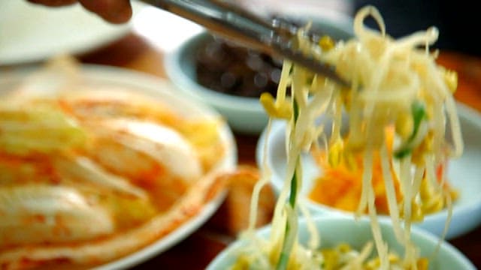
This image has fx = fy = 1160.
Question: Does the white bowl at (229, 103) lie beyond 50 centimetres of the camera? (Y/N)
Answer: Y

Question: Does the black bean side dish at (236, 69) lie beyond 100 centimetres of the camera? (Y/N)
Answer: N

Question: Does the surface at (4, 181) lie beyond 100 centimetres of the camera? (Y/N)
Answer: N

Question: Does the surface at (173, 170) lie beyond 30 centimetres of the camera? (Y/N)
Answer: Y

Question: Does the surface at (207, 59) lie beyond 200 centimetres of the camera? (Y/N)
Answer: N

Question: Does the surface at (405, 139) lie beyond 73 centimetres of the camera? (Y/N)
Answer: N

